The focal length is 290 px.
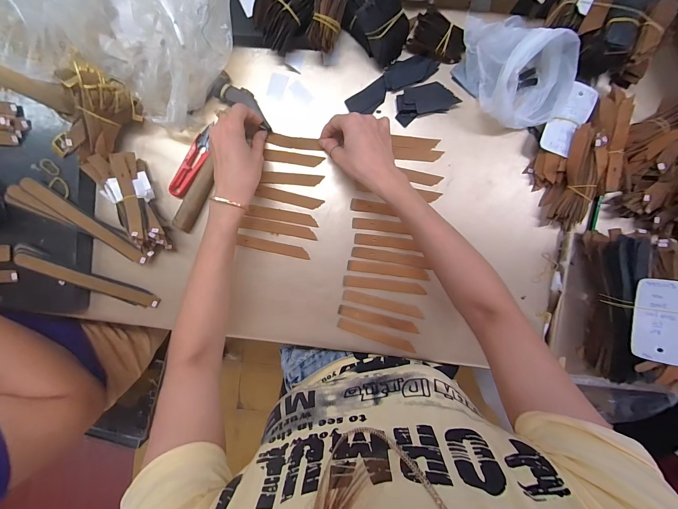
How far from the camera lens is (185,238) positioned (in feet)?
1.452

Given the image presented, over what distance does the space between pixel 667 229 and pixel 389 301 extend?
42.6 cm

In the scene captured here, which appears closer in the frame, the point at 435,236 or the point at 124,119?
the point at 435,236

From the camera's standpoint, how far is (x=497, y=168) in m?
0.442

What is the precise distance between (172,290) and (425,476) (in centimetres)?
41.0

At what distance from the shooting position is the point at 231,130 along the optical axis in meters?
0.351

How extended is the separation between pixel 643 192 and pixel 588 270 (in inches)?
5.24

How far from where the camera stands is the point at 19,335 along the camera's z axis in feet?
1.266

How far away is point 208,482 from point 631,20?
0.673 m

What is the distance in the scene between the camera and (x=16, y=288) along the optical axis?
42.0 cm

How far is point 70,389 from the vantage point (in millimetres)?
393

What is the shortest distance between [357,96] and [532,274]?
1.250 ft

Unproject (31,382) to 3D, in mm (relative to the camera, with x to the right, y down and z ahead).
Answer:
(-383, 159, 365)

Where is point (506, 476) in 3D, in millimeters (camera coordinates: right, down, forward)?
(114, 151, 199)

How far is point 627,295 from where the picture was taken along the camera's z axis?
39.4cm

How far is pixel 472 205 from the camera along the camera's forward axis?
44.7 centimetres

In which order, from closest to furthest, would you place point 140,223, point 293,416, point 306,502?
point 306,502 → point 293,416 → point 140,223

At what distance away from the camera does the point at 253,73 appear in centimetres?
42.7

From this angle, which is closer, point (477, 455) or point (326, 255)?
point (477, 455)

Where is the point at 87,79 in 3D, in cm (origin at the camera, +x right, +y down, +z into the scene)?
(-31.1, -21.5, 36.2)

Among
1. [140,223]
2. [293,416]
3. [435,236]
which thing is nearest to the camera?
[293,416]

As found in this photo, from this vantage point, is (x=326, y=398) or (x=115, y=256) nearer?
(x=326, y=398)

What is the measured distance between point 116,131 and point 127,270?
0.198 metres
